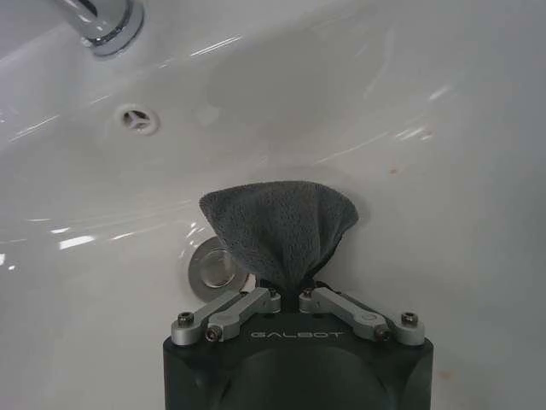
1. which one is more distant the spot at (168, 313) or the tap seen at (103, 21)
the spot at (168, 313)
2. What distance is the spot at (144, 245) from the camera at? Roughly is fine.
316 mm
3. How much distance separates the camera from the spot at (514, 207)? Roughly is fine.
195 mm
4. Can you tell how much farther the camera is from the spot at (67, 317) than from the spot at (493, 172)? Roughly is fine.
120 mm
5. How far is the spot at (154, 332) from me, looking through this camera? Roughly is fine.
293 mm
6. How far is the spot at (491, 21) from where the picture was taken? Roughly is fine.
165 mm
